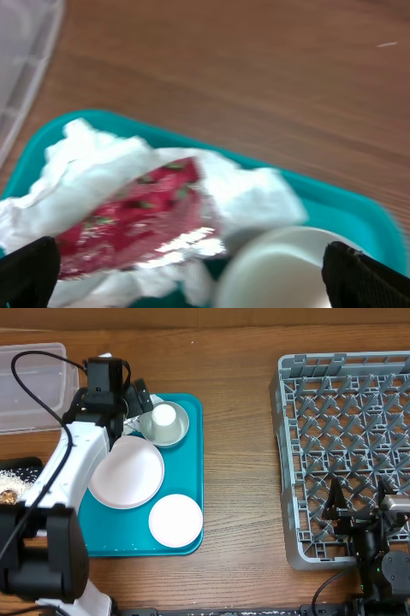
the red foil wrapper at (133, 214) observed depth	17.3 cm
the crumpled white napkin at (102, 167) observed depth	20.4 cm
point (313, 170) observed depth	24.9 cm
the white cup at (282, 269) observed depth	16.5 cm
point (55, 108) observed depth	22.4 cm
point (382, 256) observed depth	22.6 cm
